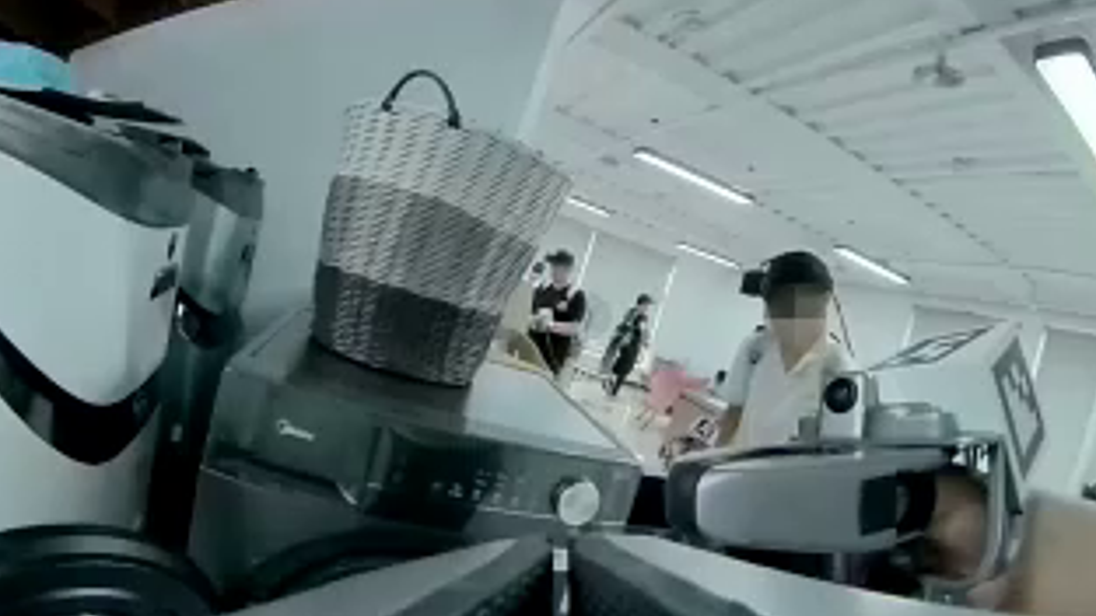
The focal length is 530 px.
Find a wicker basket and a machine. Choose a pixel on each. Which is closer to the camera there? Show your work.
Wicker basket: at (442, 208), depth ≈ 78.8 cm
Machine: at (61, 309), depth ≈ 57.7 cm
Comparison: 57.7 < 78.8
Closer: machine
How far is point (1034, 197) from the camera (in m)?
2.707
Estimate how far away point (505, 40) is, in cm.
198.4
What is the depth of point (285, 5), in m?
1.660
